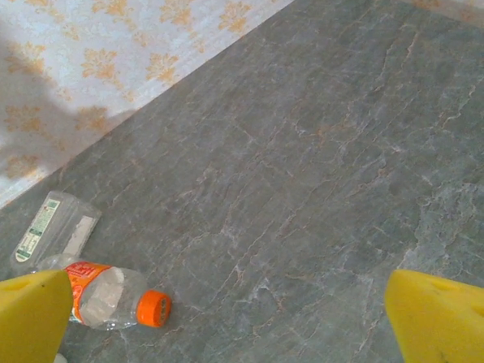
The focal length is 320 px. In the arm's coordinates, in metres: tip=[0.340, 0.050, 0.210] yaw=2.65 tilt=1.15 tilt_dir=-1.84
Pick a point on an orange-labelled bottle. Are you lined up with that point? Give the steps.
Orange-labelled bottle: at (107, 294)
Where the gripper would land, going straight down: (343, 356)
Offset right in the picture ≈ -0.197 m
Offset up in the picture ≈ 0.054 m
Picture right, in the arm's axes = (cos(yaw), sin(yaw)) = (cos(2.65), sin(2.65)) = (-0.882, 0.472)
Picture up, in the arm's axes = (-sin(yaw), cos(yaw)) = (-0.472, -0.882)
Move = offset right × picture right + offset up × picture up = -0.197 × (-0.882, 0.472) + 0.054 × (-0.472, -0.882) = (0.148, -0.141) m
Target = tip + move = (0.340, 0.050) + (0.148, -0.141) = (0.488, -0.091) m
Length of the move = √(0.148² + (-0.141)²) = 0.204 m
Lined up (within 0.02 m)? 0.204 ≥ 0.02, so no
